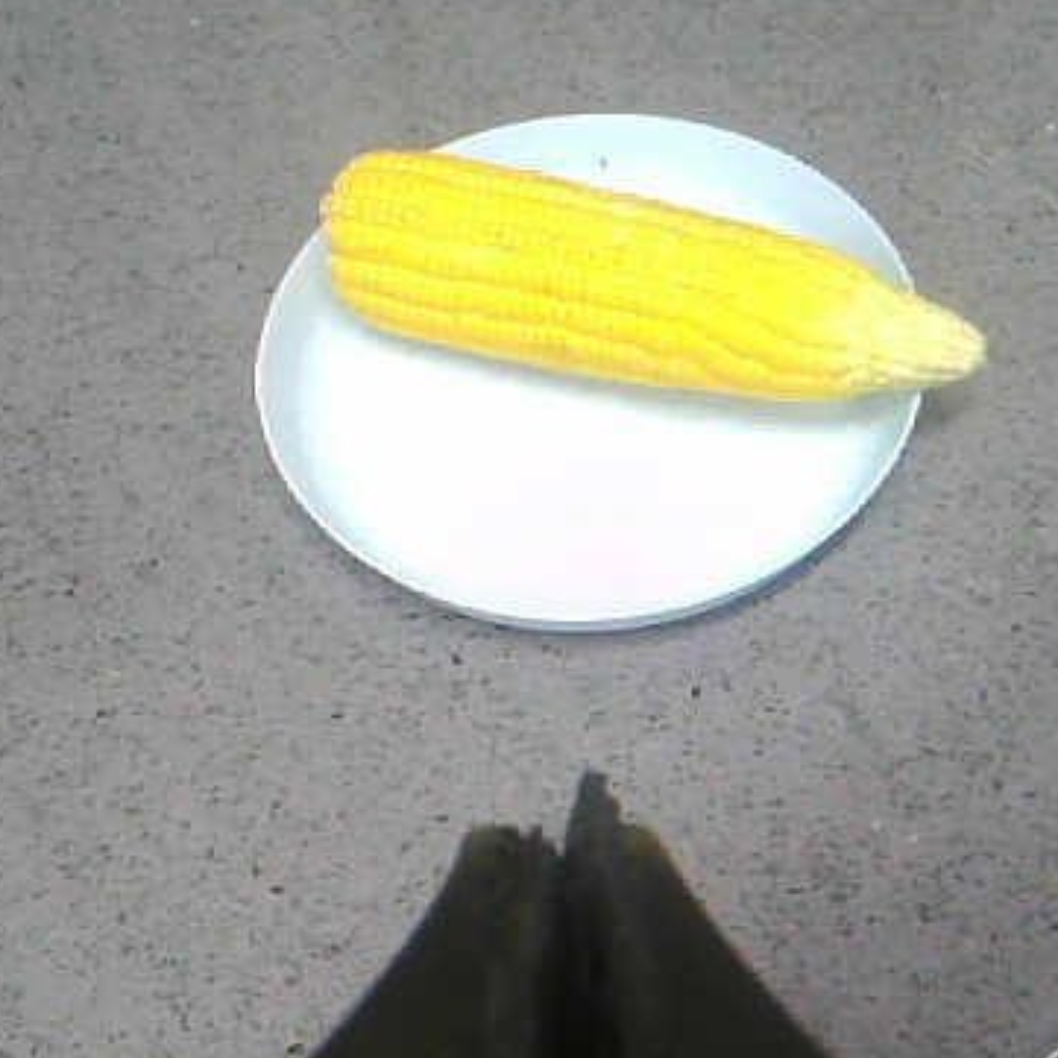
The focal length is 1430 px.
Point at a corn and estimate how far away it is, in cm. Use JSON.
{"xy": [490, 259], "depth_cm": 37.8}
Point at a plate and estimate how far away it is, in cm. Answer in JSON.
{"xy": [537, 499], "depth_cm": 38.6}
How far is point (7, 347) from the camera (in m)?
0.434
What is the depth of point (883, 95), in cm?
47.2
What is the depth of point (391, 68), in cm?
49.5
